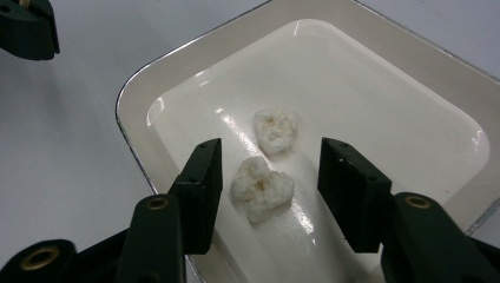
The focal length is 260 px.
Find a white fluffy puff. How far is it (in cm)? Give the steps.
Position in the image: (275, 120)
Opposite edges: (256, 131), (295, 131)
Size in pixels = 295 - 256 = 39 px
Physical size: about 1.9 cm
Distance = focal length * physical size / size in pixels = 260 * 1.9 / 39 = 12.7 cm
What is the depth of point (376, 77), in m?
0.142
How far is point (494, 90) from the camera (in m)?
0.113
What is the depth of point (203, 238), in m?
0.069
